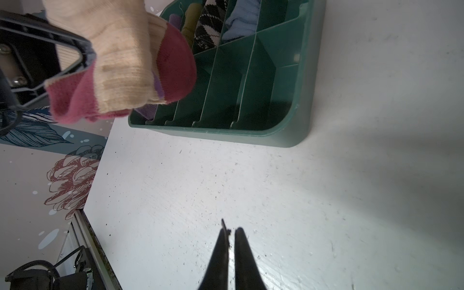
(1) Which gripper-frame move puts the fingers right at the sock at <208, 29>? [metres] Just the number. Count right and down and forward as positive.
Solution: (-0.029, -0.118, 0.212)
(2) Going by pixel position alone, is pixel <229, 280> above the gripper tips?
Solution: no
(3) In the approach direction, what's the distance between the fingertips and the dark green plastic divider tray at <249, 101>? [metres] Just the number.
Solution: 0.124
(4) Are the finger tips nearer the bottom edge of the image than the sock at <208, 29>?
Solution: yes
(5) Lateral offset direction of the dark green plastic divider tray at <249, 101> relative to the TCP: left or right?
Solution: right
